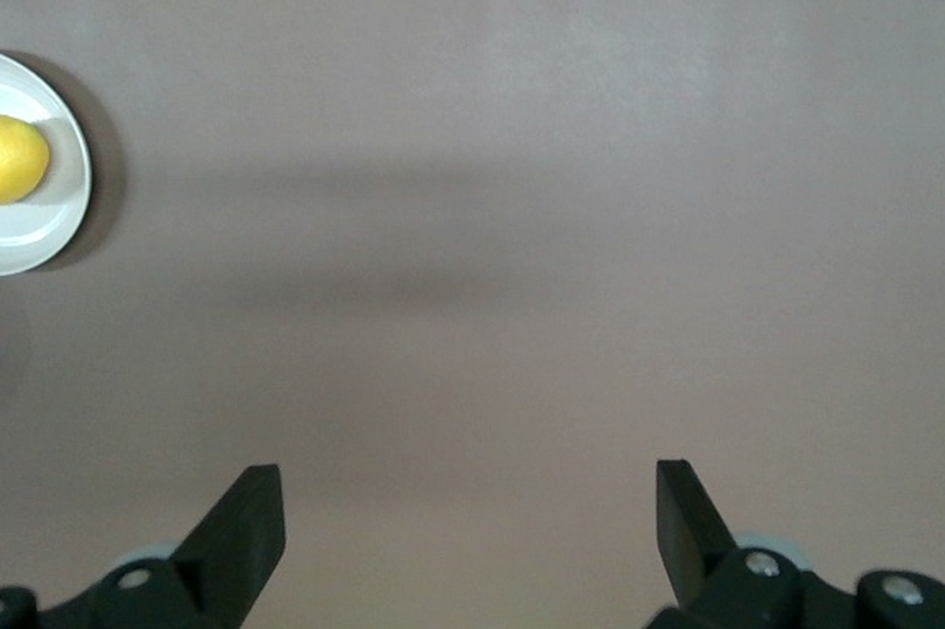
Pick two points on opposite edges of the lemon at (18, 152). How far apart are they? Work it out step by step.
Physical span ≈ 7.0 cm
Endpoints: (18, 119), (18, 201)
Apparent span = 201 - 119 = 82 px
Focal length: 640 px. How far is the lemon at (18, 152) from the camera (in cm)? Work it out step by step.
Depth = focal length × physical span / apparent span = 640 × 7.0 / 82 = 54.6 cm
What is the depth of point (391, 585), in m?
0.656
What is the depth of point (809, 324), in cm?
60.1
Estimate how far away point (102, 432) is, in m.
0.625
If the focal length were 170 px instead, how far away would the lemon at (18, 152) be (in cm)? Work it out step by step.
Depth = focal length × physical span / apparent span = 170 × 7.0 / 82 = 14.5 cm
